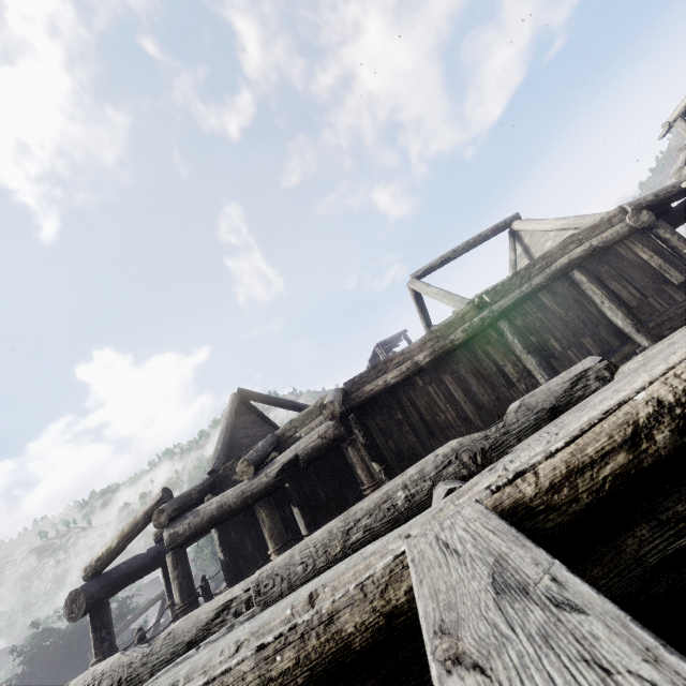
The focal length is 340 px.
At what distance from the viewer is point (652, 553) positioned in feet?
4.63

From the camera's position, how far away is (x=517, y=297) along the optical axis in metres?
9.25

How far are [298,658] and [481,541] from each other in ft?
3.23

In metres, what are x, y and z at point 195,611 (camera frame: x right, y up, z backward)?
(-1.61, -2.93, -3.74)

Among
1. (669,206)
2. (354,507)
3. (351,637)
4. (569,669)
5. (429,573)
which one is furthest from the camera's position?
(669,206)

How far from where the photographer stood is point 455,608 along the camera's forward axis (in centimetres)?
91

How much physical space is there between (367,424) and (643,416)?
26.3 ft

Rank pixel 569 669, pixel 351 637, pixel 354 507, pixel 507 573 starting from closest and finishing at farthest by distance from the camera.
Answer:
1. pixel 569 669
2. pixel 507 573
3. pixel 351 637
4. pixel 354 507

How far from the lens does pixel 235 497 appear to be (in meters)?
7.25

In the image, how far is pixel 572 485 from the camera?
1.47 meters

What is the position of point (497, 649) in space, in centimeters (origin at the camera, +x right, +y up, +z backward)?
(32, -62, -70)

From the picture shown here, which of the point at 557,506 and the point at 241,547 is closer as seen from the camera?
the point at 557,506

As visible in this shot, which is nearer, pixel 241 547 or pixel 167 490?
pixel 167 490

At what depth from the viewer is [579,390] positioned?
11.6 feet

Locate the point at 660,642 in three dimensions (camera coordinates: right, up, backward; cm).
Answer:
(48, -45, -52)

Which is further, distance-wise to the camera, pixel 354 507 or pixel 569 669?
pixel 354 507

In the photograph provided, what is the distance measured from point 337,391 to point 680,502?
7592 mm

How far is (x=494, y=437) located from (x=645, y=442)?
2172mm

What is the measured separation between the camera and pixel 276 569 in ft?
11.7

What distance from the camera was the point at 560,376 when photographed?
377 cm

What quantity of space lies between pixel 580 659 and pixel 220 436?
12624mm

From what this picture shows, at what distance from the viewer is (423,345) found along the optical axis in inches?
375

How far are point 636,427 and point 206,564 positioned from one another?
45887 mm
